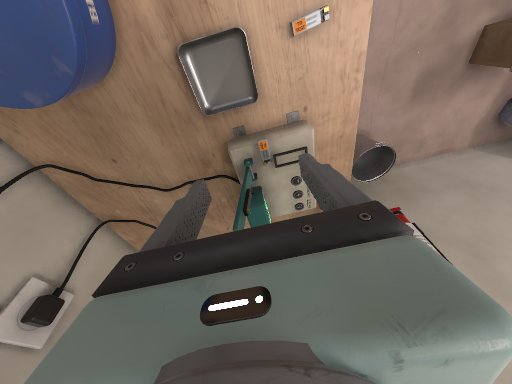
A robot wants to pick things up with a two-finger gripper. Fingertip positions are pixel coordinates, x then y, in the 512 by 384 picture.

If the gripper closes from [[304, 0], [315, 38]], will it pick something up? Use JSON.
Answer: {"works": true}

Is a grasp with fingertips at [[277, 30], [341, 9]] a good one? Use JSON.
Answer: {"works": true}

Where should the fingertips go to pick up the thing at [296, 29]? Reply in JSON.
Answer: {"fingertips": [[306, 1], [311, 39]]}

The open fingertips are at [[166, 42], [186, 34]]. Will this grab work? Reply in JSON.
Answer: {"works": false, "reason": "slips"}

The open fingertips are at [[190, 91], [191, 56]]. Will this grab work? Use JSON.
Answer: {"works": false, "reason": "slips"}

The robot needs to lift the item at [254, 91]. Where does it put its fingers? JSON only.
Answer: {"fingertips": [[185, 86], [203, 80]]}

